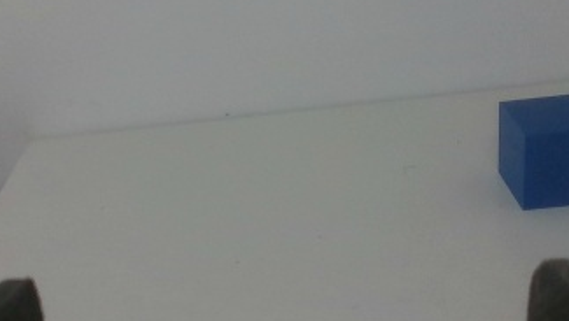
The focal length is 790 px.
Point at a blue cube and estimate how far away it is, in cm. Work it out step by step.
Pixel: (554, 130)
Opposite edges: (550, 96), (561, 206)
Size in the image = √((561 - 550)² + (206 - 96)²) = 111 px
Actual size ≈ 7.0 cm
Distance from the camera = focal length × actual size / size in the image = 790 × 7.0 / 111 = 49.8 cm
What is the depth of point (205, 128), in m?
0.646
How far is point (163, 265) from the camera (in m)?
0.470
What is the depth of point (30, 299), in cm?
11.1
